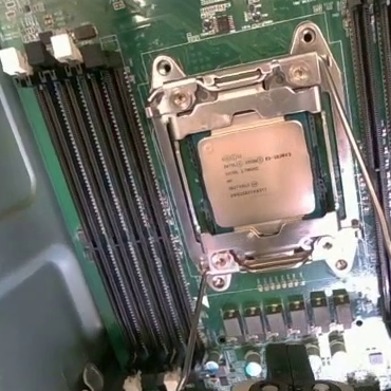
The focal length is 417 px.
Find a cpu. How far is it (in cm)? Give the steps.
Position in the image: (258, 172)
Edges: (204, 183), (310, 163)
Apparent span = sqrt((310 - 204)**2 + (183 - 163)**2) = 108 px
True span ~ 4.3 cm
Distance from the camera = focal length * true span / apparent span = 417 * 4.3 / 108 = 16.6 cm
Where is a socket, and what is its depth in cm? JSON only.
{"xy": [187, 176], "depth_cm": 17.5}
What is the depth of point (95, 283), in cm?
19.8
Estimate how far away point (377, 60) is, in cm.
15.3
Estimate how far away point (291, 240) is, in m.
0.175
